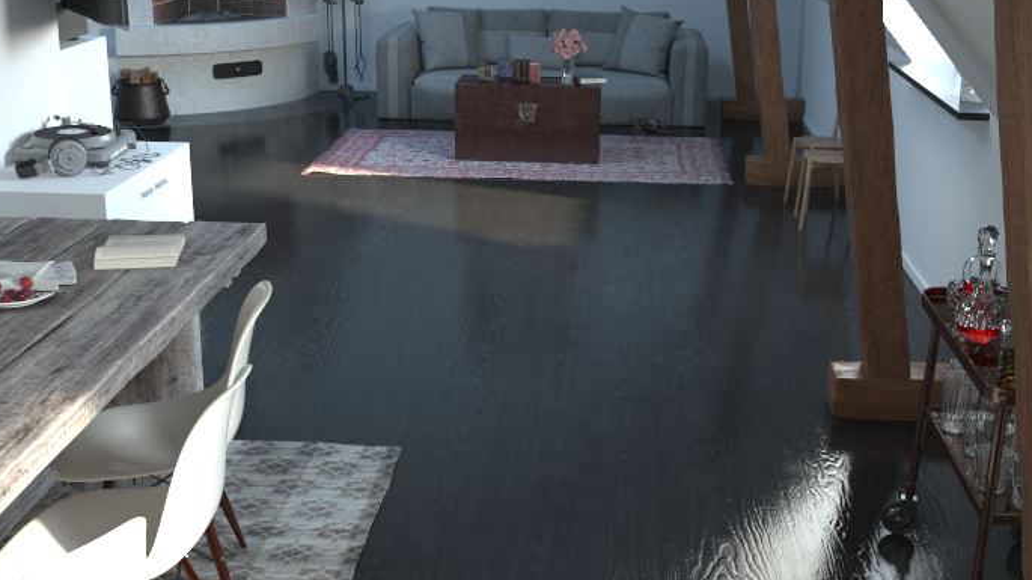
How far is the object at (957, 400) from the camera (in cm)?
350.1
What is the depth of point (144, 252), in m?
3.554
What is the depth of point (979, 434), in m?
3.319
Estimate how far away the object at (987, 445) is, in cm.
325.9
